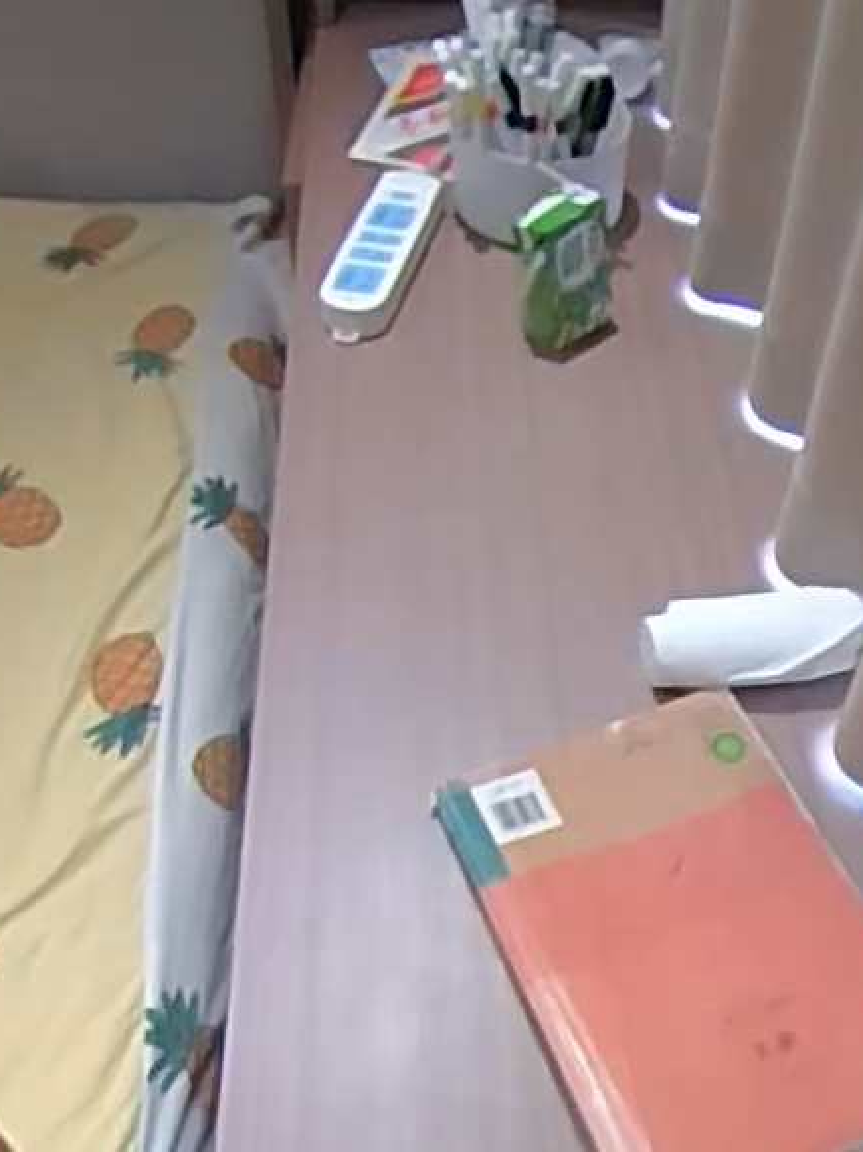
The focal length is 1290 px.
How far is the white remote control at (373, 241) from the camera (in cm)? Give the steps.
Opposite edges: (423, 173), (342, 311)
Physical span parallel to the image plane ≈ 12.7 cm
Apparent span = √((423 - 342)² + (311 - 173)²) = 160 px
Depth = focal length · physical span / apparent span = 1290 · 12.7 / 160 = 102.4 cm
